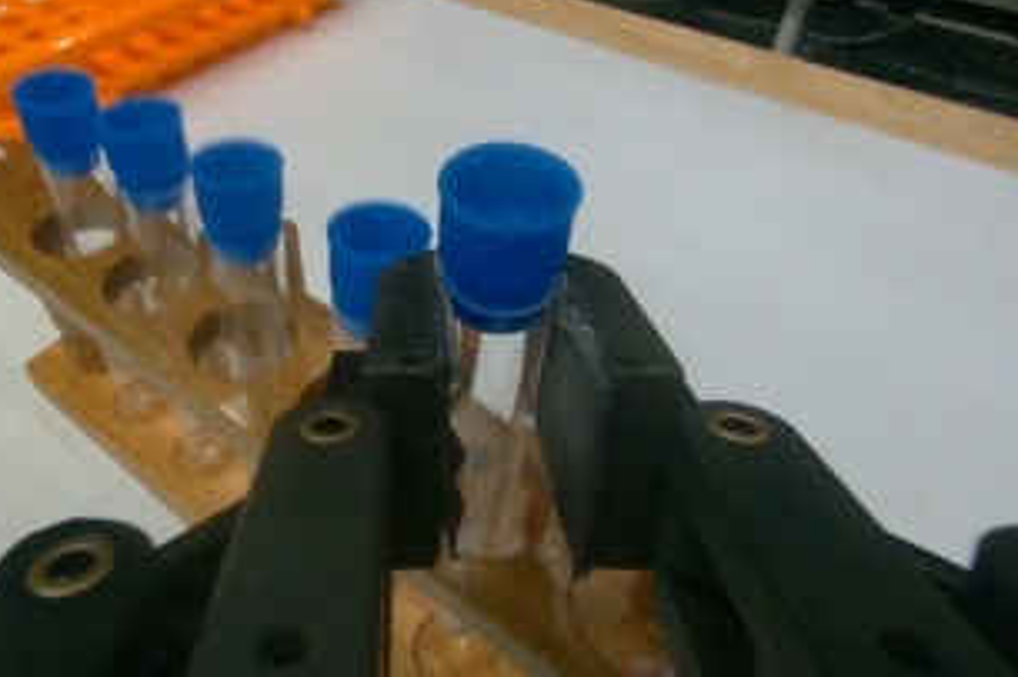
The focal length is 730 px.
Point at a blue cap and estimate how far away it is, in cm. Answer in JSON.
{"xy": [512, 185], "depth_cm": 7.3}
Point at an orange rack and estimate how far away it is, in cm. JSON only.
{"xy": [131, 1], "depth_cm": 37.1}
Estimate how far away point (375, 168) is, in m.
0.341
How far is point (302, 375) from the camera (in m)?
0.143
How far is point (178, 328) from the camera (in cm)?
15.3
